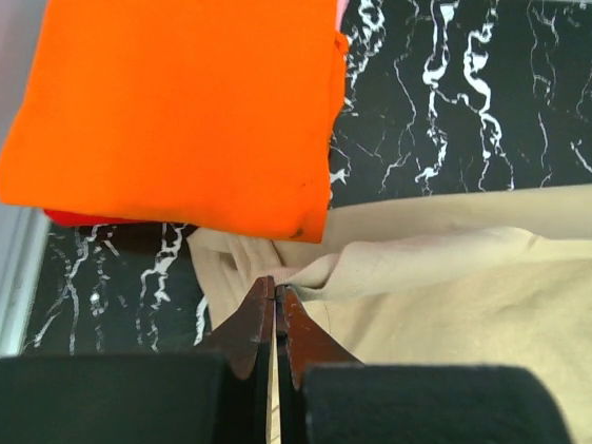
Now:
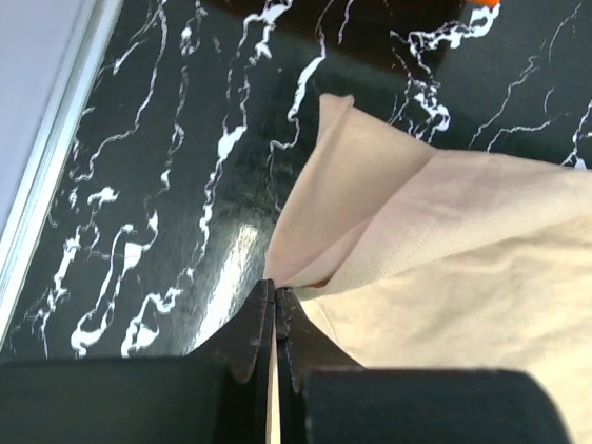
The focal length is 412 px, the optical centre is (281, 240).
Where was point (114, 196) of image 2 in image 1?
out of view
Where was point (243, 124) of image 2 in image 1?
hidden
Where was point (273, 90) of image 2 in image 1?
[177, 327]
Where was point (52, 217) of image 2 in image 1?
out of view
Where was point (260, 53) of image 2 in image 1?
[160, 299]
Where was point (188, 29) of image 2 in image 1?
[95, 294]
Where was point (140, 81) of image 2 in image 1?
[61, 348]
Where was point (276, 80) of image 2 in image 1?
[178, 318]
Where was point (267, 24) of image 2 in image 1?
[160, 275]
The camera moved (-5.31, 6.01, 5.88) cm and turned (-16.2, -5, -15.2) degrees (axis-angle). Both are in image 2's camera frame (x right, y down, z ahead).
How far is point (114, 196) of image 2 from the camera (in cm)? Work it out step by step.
Match in image 1: out of view, so can't triangulate
Depth by eye ≈ 30.3 cm
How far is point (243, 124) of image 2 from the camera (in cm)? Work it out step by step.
Match in image 1: hidden, so can't triangulate
Depth by eye ≈ 29.4 cm
